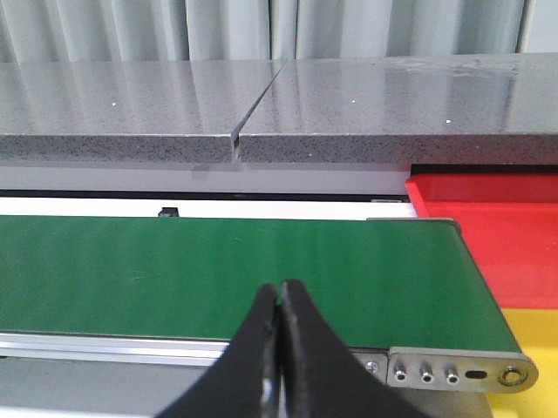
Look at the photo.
Which one is less deep in the scene, the red tray seen at (488, 235) or the surface at (54, 274)?
=> That's the surface at (54, 274).
Which one is less deep in the scene, the surface at (457, 31) or the surface at (325, 314)?
=> That's the surface at (325, 314).
Which one is less deep in the scene, the surface at (172, 142) or the surface at (138, 267)?
=> That's the surface at (138, 267).
Which one is less deep in the scene, the surface at (430, 186) or the surface at (78, 53)?
=> That's the surface at (430, 186).
Estimate, in the real 3D scene, the distance from the red tray seen at (488, 235) to the surface at (457, 31).
=> It's about 0.754 meters.
Tell me how far it is between the surface at (172, 142) and the surface at (54, 274).
=> Just about 0.257 meters.
